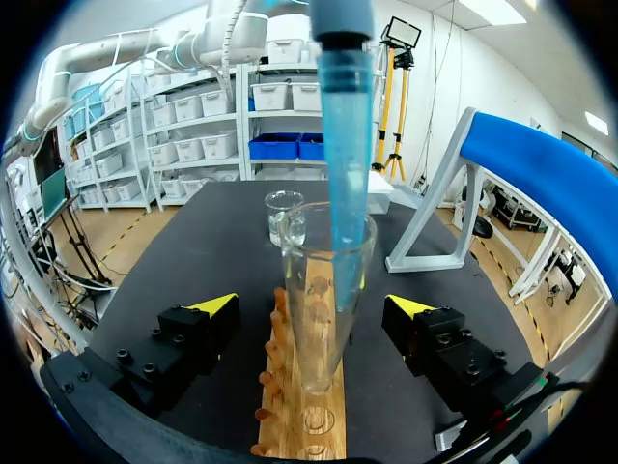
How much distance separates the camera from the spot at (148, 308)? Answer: It's roughly 8.4 in from the lens.
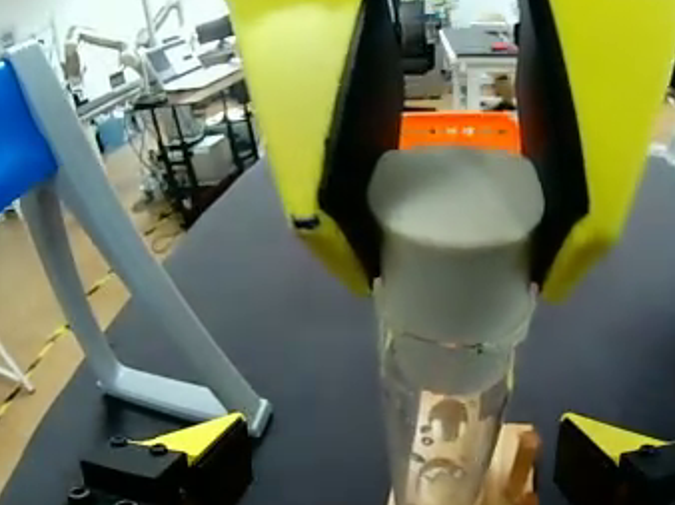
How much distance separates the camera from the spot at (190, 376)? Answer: It's roughly 12.9 in from the lens.
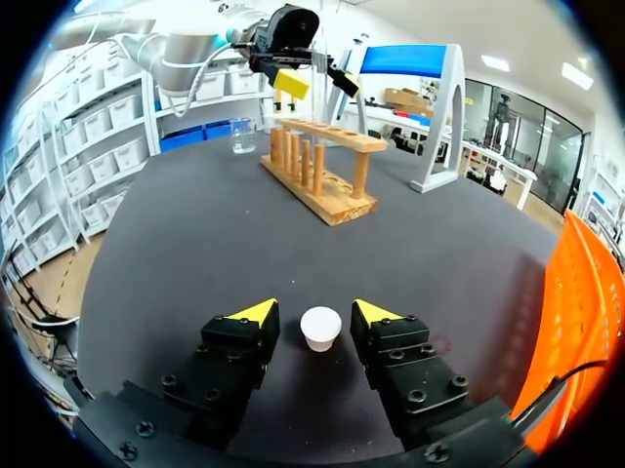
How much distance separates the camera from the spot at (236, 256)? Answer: It's roughly 6.8 in from the lens.
